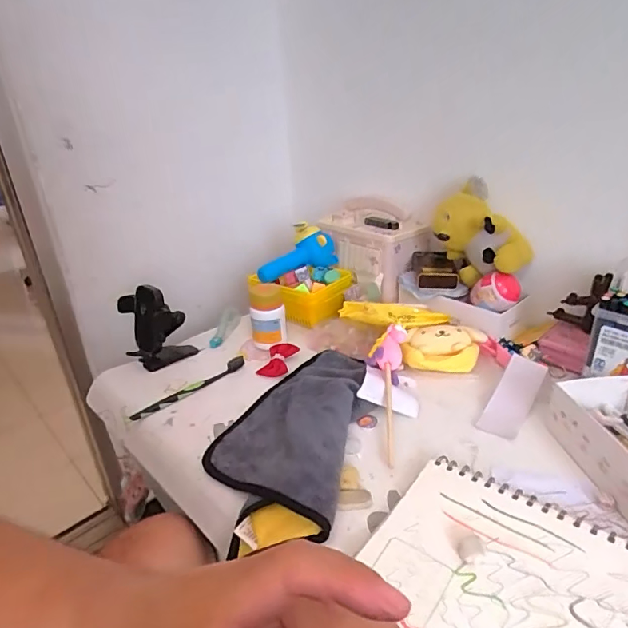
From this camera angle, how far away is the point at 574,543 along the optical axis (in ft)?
1.226

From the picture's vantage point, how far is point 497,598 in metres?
0.344

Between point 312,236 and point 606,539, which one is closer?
point 606,539

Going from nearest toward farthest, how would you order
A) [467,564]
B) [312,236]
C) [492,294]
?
[467,564] < [492,294] < [312,236]

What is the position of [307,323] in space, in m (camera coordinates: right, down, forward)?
(-0.011, 0.016, 0.725)

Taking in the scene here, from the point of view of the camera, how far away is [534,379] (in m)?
0.561

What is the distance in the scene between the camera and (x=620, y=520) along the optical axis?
1.336 feet

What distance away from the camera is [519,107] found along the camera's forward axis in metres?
0.640

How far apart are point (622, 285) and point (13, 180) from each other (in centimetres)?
97.6

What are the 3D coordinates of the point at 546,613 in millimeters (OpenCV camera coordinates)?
(168, 215, 331)

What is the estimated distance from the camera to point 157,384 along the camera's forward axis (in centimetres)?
63.9

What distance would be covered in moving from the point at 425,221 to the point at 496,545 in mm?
521

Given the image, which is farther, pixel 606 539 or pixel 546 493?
pixel 546 493

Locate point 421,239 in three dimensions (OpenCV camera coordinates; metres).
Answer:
(0.175, -0.122, 0.750)

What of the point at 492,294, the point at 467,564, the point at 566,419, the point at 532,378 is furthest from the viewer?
the point at 492,294

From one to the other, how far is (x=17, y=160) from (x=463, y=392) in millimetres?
816

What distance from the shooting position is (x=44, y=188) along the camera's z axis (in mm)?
790

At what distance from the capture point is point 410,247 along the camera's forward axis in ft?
2.423

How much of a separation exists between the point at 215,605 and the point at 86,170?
0.740 metres

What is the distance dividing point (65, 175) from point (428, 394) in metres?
0.674

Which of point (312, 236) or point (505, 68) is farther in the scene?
point (312, 236)

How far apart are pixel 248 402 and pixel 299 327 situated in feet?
0.611

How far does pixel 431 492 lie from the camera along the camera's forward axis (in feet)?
1.423
